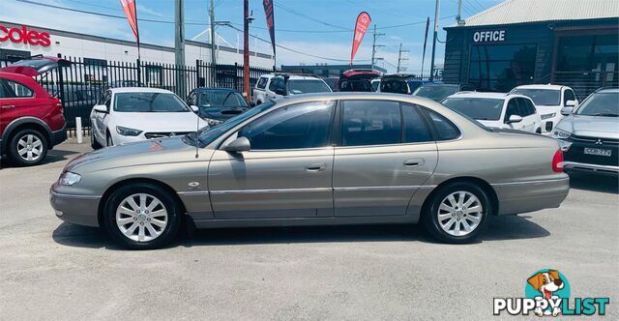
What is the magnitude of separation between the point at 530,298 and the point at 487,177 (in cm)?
138

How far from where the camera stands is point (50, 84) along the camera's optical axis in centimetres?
1335

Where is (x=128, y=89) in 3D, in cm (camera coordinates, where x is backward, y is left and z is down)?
(-987, 406, -159)

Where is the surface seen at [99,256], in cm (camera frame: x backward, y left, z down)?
(-427, 204, 93)

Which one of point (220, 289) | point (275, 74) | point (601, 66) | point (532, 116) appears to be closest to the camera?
point (220, 289)

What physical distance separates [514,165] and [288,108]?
96.8 inches

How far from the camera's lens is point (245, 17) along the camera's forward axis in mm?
18203

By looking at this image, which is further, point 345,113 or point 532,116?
point 532,116

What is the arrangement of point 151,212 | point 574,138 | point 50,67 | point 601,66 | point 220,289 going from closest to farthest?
point 220,289, point 151,212, point 574,138, point 50,67, point 601,66

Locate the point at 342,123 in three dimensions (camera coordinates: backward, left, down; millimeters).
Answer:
(-4582, -347, -387)

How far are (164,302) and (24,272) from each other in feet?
4.93

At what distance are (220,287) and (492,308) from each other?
2.18 meters

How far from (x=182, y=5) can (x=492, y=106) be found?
12068mm

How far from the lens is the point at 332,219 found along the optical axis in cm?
458

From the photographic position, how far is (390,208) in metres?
4.61

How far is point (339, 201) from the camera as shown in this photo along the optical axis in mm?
4504

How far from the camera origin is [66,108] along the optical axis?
13172 millimetres

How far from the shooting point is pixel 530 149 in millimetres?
4742

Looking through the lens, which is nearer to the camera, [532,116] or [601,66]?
[532,116]

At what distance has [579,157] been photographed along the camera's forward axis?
7.27 m

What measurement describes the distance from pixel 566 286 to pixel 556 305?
1.18 ft

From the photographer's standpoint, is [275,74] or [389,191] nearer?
[389,191]

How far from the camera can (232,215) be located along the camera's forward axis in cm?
445
